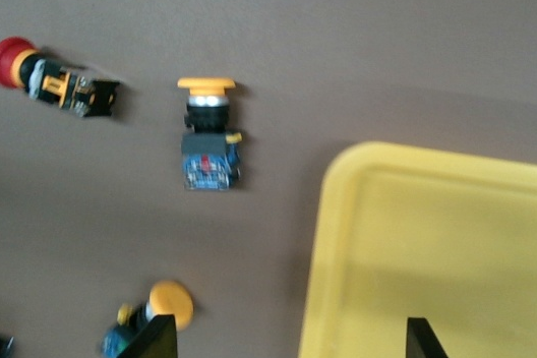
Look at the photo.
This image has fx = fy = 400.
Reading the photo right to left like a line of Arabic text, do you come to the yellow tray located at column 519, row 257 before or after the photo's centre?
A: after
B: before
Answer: B
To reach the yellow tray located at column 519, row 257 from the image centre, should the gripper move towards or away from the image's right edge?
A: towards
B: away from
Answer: A
